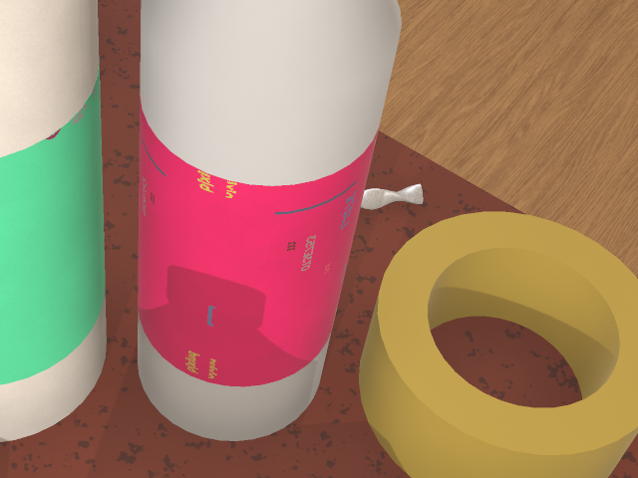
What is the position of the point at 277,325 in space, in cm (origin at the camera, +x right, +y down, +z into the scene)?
(-1.4, 3.0, 39.9)

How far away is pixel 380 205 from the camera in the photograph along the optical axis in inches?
21.31

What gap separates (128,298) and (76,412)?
0.194 feet

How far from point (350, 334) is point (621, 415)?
4.79 inches

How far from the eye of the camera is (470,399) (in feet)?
1.393

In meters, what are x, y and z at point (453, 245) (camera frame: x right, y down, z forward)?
(0.054, 0.003, 0.471)

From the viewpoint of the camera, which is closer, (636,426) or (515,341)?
(636,426)

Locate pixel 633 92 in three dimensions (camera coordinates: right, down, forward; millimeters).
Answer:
(485, -227, 1791)

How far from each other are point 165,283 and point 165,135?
0.069m

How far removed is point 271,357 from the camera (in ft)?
1.358

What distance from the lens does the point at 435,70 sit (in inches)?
69.51

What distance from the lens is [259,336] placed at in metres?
0.401

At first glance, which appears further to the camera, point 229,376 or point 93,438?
point 93,438

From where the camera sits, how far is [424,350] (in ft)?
1.431

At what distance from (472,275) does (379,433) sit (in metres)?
0.078

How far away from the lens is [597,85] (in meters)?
1.791

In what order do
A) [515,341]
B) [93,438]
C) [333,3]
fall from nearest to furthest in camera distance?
1. [333,3]
2. [93,438]
3. [515,341]

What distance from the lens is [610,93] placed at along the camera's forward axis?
178.3cm

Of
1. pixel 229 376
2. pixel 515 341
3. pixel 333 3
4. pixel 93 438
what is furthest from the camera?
pixel 515 341

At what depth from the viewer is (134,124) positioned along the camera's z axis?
1.832 ft

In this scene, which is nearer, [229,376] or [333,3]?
[333,3]

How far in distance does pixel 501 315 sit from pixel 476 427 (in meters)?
0.101

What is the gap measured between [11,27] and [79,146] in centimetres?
6.3
